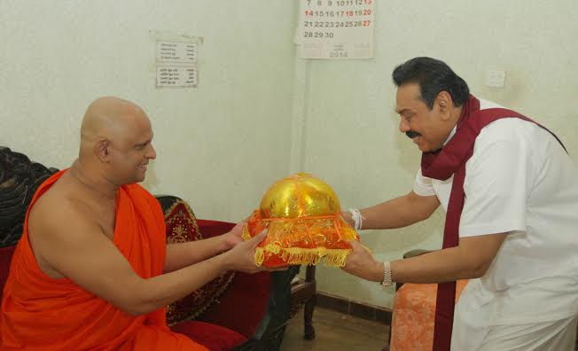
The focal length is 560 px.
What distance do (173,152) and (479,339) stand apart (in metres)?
1.97

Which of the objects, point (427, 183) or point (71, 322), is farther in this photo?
point (427, 183)

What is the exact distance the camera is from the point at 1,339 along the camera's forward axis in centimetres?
212

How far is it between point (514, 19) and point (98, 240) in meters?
2.81

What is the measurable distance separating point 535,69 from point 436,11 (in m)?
0.73

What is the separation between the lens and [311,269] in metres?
3.67

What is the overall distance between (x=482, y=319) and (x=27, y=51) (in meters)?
2.26

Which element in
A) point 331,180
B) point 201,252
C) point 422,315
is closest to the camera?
point 201,252

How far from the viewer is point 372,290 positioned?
13.9 ft

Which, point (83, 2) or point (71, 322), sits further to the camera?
point (83, 2)

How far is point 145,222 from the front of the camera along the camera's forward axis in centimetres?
224

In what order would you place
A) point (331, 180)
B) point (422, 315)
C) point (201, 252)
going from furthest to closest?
point (331, 180), point (422, 315), point (201, 252)

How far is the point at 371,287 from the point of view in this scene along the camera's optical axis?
425cm

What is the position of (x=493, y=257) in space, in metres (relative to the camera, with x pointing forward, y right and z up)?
(2.05, 0.75, -0.30)

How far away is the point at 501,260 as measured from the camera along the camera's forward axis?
2176mm

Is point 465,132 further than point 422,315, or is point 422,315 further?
point 422,315

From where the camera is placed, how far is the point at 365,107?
159 inches

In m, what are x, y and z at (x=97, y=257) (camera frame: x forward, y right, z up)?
(1.87, -0.64, -0.27)

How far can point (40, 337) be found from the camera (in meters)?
2.00

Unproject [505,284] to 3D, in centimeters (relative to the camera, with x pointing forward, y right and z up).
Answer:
(220, 85, -43)

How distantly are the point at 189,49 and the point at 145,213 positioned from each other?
1.40m

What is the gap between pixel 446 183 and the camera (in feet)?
8.29

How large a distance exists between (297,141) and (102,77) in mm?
1846
